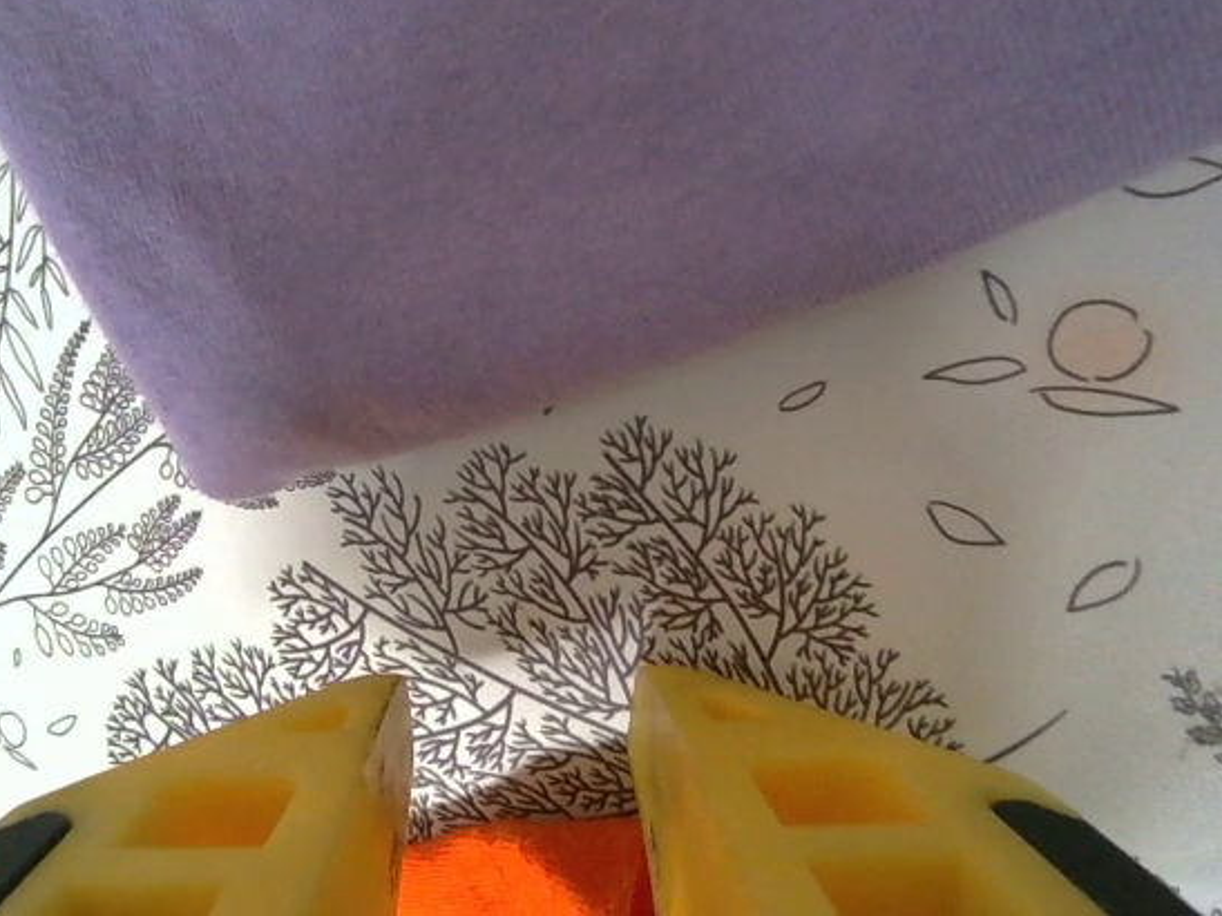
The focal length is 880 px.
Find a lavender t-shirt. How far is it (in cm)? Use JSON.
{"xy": [557, 112], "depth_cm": 7.2}
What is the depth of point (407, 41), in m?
0.075
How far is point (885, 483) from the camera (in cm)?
8.1
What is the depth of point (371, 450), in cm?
8.6
